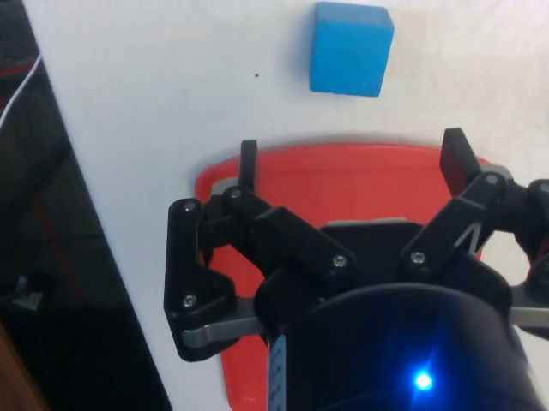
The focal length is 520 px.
Query: Which of the spot at pixel (x=503, y=253) and the spot at pixel (x=28, y=106) is at the front, depth-wise?
Result: The spot at pixel (x=503, y=253)
Query: Report the point-to-point distance between the spot at pixel (x=503, y=253) and the spot at pixel (x=28, y=106). Don't use digits.
Result: Forty-seven inches
Query: What's the distance between the spot at pixel (x=505, y=54) and the spot at pixel (x=530, y=358)? Don't use digits.
Result: Fourteen inches
Query: How far does the camera sit from the spot at pixel (x=505, y=54)? Don't use digits.
Result: Sixteen inches
Query: Does the spot at pixel (x=530, y=358) lie farther from the camera than the spot at pixel (x=65, y=377)?
Result: No
Query: Which is nearest the camera out of the spot at pixel (x=430, y=271) and the spot at pixel (x=26, y=255)?
Result: The spot at pixel (x=430, y=271)
